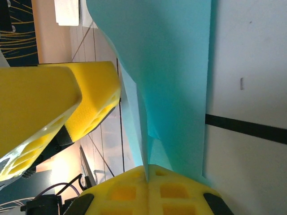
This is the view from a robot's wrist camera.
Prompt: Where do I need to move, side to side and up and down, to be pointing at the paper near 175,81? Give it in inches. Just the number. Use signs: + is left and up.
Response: -0.5, 1.9

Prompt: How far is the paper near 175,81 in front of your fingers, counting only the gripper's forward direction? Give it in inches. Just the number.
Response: 0.3

